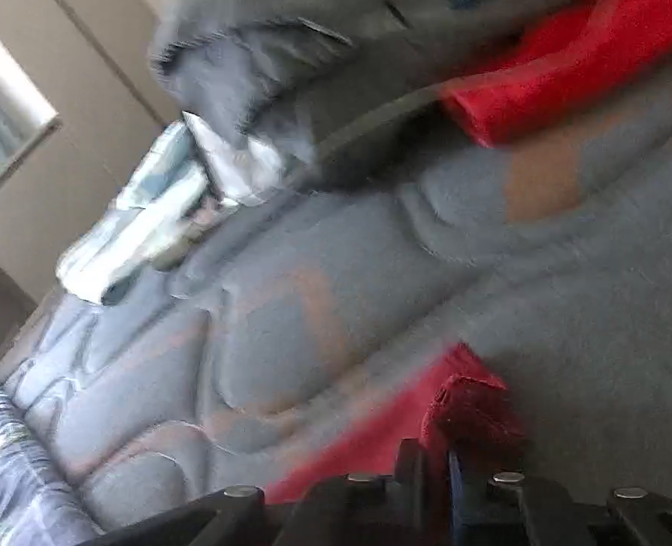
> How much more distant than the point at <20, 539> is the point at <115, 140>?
Approx. 1547 millimeters.
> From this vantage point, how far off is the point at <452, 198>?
Approx. 316 millimeters.
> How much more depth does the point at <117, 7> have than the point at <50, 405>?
Approx. 1271 millimeters.
